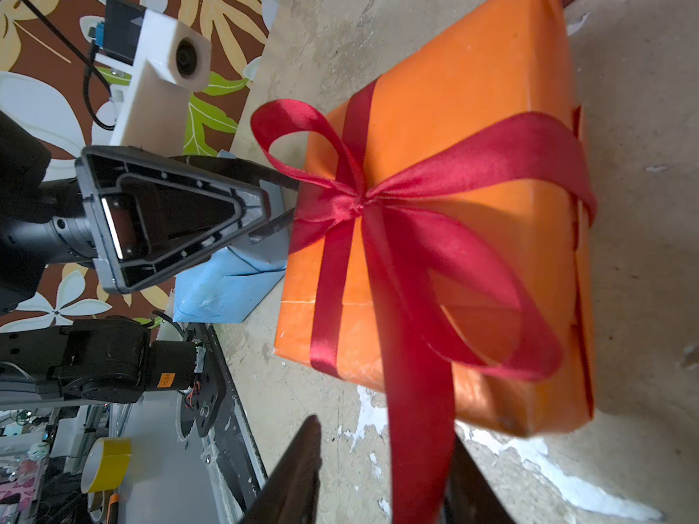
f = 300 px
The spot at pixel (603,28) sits 140 mm from the camera.
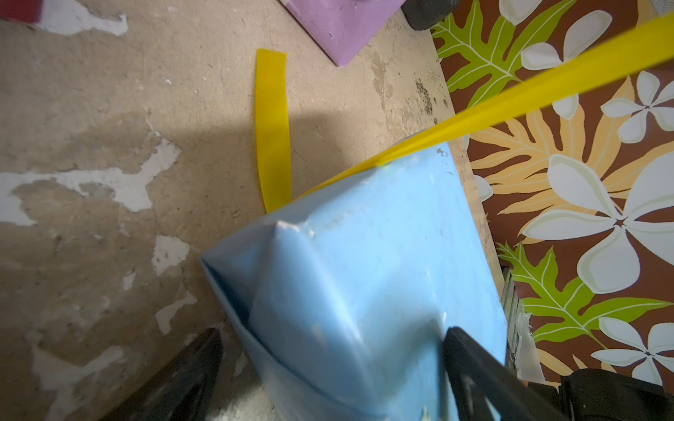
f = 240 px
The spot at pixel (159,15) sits 118 mm from the camera.
